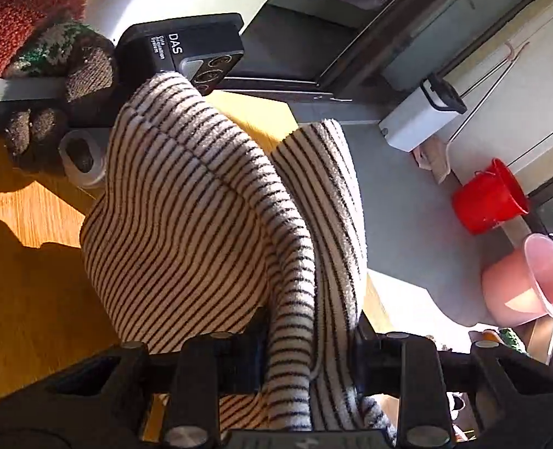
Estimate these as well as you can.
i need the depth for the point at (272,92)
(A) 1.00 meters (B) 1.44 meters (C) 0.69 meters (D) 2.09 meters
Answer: (B) 1.44 meters
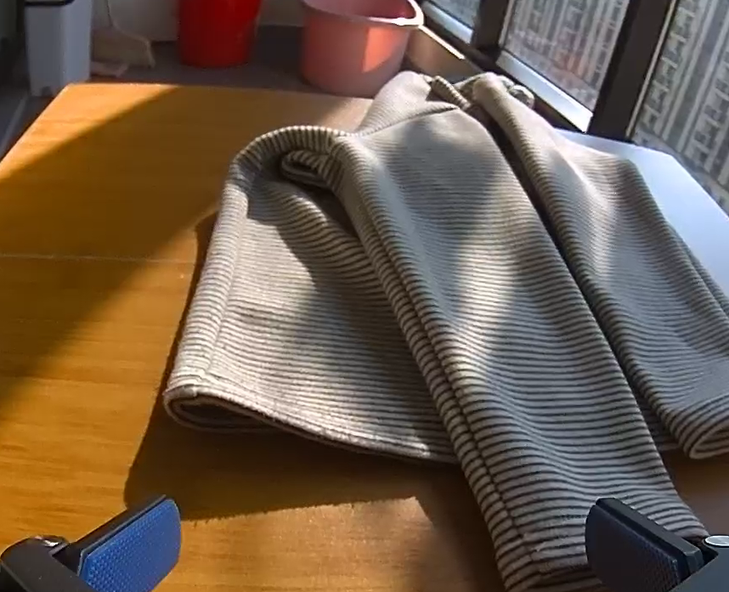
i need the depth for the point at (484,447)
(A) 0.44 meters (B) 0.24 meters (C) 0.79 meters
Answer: (B) 0.24 meters
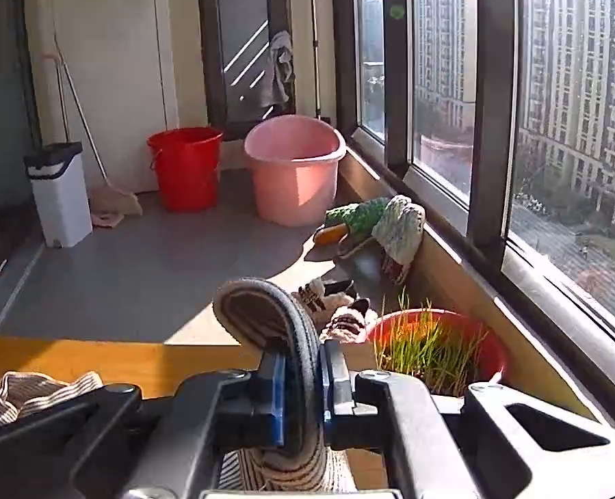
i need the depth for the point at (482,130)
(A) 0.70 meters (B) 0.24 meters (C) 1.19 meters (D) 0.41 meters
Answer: (C) 1.19 meters
